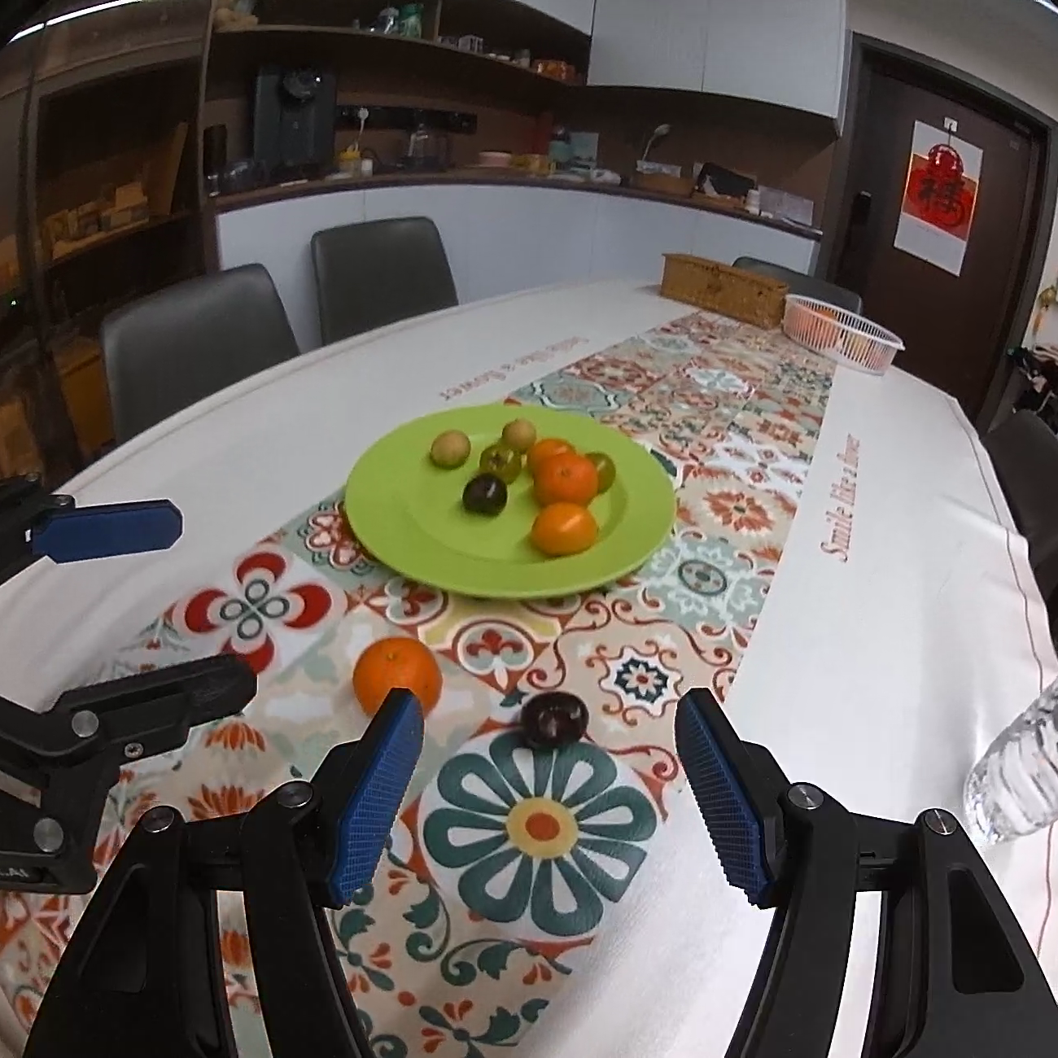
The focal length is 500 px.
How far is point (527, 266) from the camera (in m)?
1.530
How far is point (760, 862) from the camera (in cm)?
6.7
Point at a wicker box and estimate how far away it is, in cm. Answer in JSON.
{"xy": [697, 281], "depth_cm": 87.9}
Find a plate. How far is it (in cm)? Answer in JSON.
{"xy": [408, 516], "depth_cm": 31.1}
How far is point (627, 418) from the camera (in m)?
0.458
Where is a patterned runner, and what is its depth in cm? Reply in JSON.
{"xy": [512, 850], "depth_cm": 17.5}
